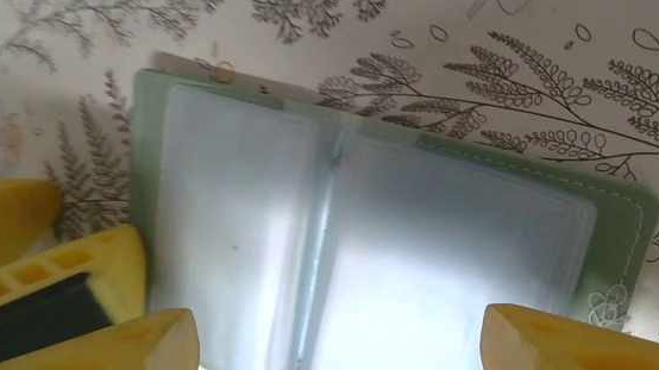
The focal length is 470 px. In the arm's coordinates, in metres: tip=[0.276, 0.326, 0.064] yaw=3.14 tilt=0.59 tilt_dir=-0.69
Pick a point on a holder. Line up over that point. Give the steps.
Holder: at (426, 259)
Where the gripper would land: (408, 263)
Gap right in the picture ≈ 0.005 m
Gap up in the picture ≈ 0.002 m
Picture right, in the arm's axes = (cos(yaw), sin(yaw)) = (cos(3.14), sin(3.14)) = (-1.000, 0.002)
Picture up, in the arm's axes = (-sin(yaw), cos(yaw)) = (-0.002, -1.000)
Move = gap right × picture right + gap up × picture up = 0.005 × (-1.000, 0.002) + 0.002 × (-0.002, -1.000) = (-0.005, -0.002) m
Goal = tip + move = (0.276, 0.326) + (-0.005, -0.002) = (0.271, 0.324) m
Length of the move = √((-0.005)² + (-0.002)²) = 0.005 m
Lined up already (within 0.02 m)? 0.005 < 0.02, so yes
